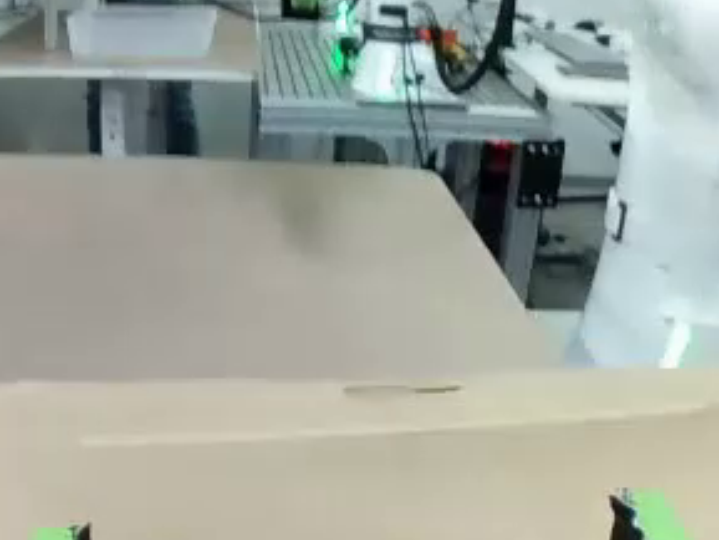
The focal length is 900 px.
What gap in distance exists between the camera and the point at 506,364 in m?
0.522

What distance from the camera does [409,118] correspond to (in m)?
1.736

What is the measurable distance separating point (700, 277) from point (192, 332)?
16.76 inches

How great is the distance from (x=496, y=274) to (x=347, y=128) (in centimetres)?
112.2

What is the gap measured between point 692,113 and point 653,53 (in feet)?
0.189

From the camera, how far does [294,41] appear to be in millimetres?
2183

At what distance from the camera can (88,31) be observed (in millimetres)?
1775

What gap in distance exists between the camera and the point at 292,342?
0.522m

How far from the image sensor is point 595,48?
227.2 centimetres

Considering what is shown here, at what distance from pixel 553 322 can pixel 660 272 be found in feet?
0.579

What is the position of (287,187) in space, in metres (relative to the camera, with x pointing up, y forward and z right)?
(0.070, 0.764, -0.061)

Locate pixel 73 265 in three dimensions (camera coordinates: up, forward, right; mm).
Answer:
(4, 588, -193)

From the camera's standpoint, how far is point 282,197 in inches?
29.33

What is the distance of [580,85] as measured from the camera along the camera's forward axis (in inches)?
76.22

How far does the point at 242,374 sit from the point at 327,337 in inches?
2.58

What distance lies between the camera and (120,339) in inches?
19.98

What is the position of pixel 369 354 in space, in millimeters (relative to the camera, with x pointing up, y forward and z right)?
(-49, 519, 6)

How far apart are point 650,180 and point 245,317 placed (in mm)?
357
